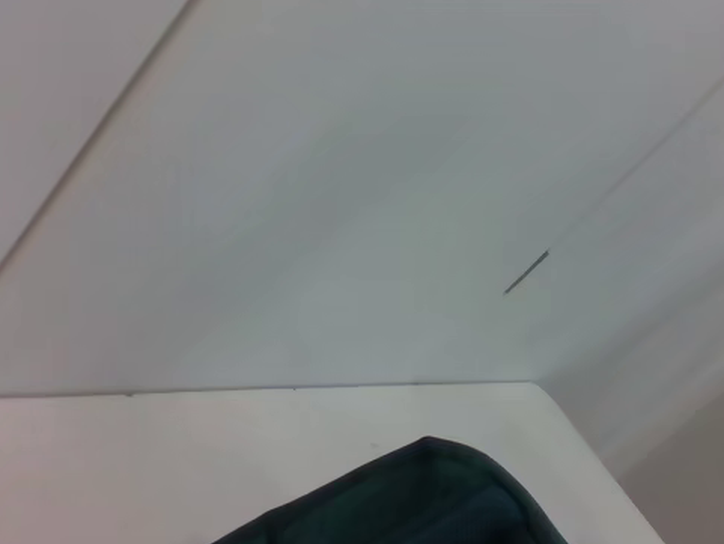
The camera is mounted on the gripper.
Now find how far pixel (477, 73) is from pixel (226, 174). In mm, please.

Roughly 126 millimeters

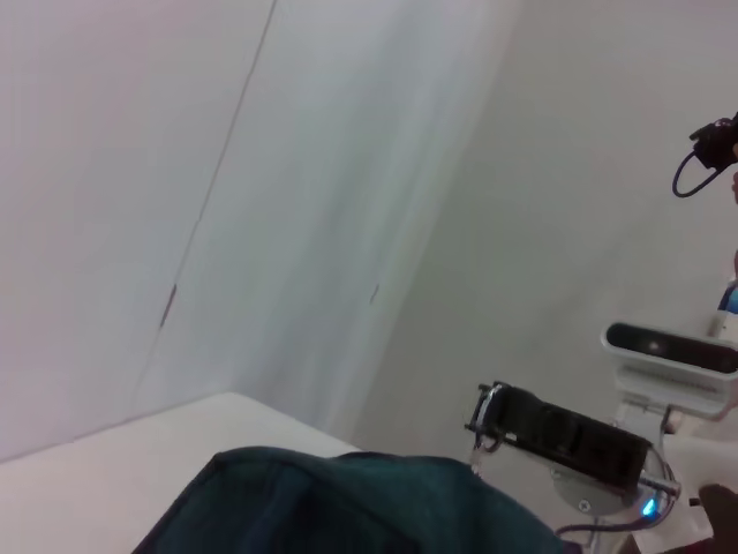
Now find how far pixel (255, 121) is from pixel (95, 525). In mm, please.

Roughly 388 millimeters

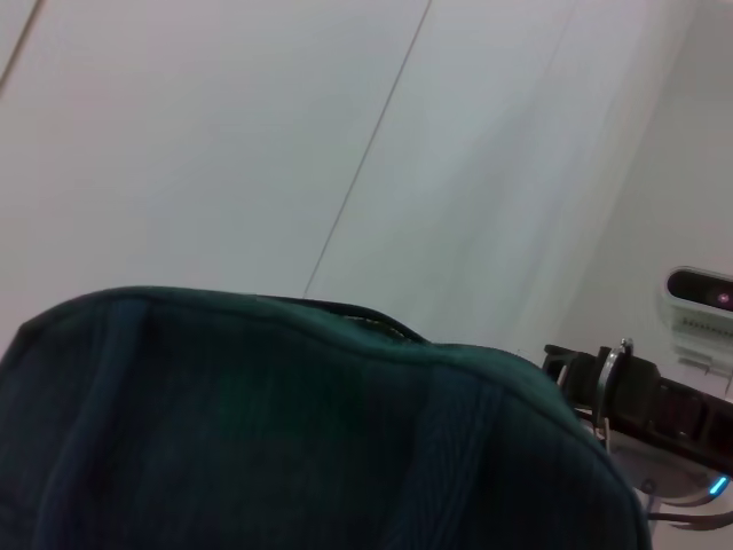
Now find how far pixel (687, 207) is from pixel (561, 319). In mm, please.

Roughly 408 millimeters

